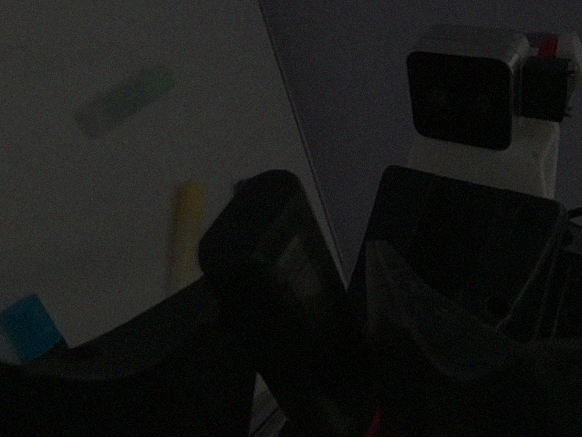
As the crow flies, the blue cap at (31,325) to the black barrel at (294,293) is 0.29 m.
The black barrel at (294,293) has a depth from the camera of 0.10 m.
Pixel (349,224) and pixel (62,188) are 0.49 m apart.
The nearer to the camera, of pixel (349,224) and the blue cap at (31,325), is the blue cap at (31,325).
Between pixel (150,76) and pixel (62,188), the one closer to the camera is pixel (62,188).
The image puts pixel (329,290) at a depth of 0.11 m.
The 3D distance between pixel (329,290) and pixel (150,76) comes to 0.43 m.
